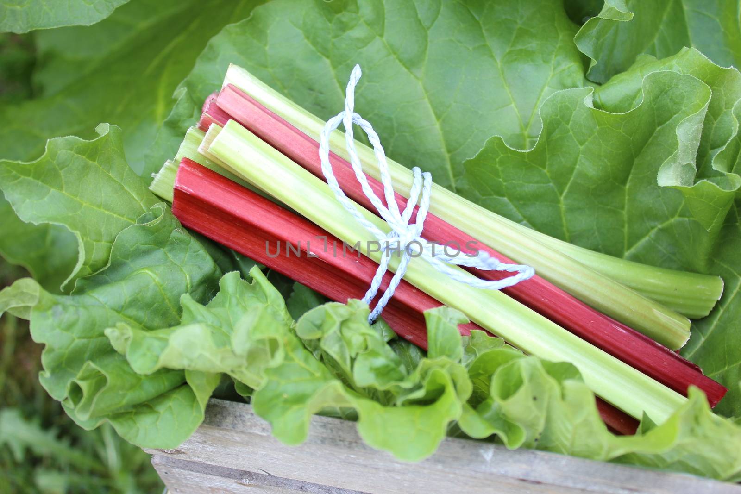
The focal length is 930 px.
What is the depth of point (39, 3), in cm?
47.5
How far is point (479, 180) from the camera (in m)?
0.475
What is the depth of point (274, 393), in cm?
37.2
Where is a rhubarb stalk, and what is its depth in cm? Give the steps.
Position in the image: (442, 234)
Opposite edges: (213, 101), (717, 401)
Span in the image = √((717 − 213)² + (401 − 101)²) = 587 px
Physical span ≈ 27.7 cm
Distance = focal length × physical span ÷ span in the image = 930 × 27.7 ÷ 587 = 43.9 cm
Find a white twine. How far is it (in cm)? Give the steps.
Position in the image: (399, 218)
Opposite edges: (326, 125), (477, 287)
Span in the image = √((477 − 326)² + (287 − 125)²) = 221 px
Physical span ≈ 10.1 cm
Distance = focal length × physical span ÷ span in the image = 930 × 10.1 ÷ 221 = 42.5 cm
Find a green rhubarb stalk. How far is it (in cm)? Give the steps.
Position in the image: (520, 235)
Opposite edges: (228, 80), (698, 317)
Span in the image = √((698 − 228)² + (317 − 80)²) = 526 px
Physical span ≈ 25.7 cm
Distance = focal length × physical span ÷ span in the image = 930 × 25.7 ÷ 526 = 45.4 cm
